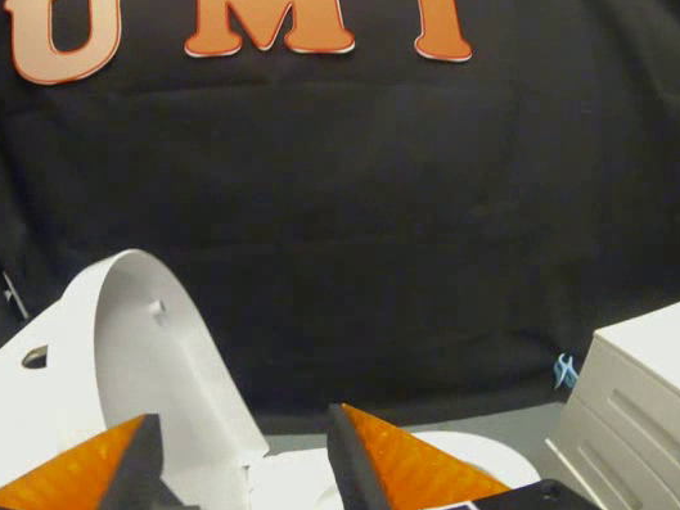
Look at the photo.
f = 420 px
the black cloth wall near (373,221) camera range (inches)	38
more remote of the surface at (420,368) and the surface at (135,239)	surface at (420,368)
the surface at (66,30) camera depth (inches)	27
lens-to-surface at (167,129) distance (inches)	32
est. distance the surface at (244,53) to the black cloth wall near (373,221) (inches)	20
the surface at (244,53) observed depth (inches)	31
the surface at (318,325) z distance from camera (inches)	41
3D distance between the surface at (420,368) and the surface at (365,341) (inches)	8
